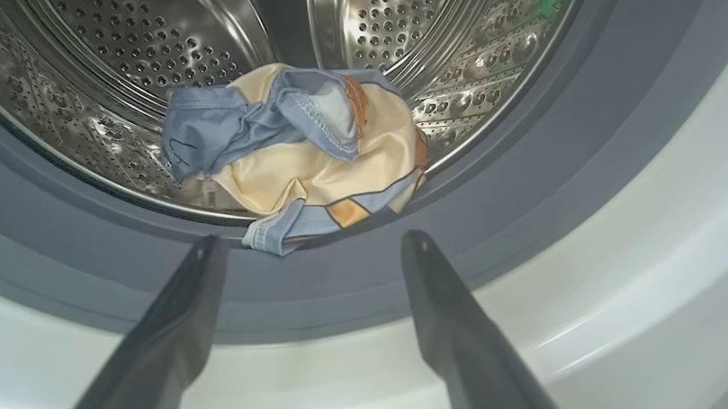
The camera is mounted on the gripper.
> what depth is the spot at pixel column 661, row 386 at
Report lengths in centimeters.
28.1 cm
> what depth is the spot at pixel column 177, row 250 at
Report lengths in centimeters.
22.0 cm
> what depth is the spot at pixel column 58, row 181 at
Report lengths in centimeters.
20.0 cm
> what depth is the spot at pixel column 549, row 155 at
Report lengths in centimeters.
20.4 cm
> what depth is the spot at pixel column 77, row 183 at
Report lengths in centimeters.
21.0 cm
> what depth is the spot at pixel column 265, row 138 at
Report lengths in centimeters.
23.4 cm
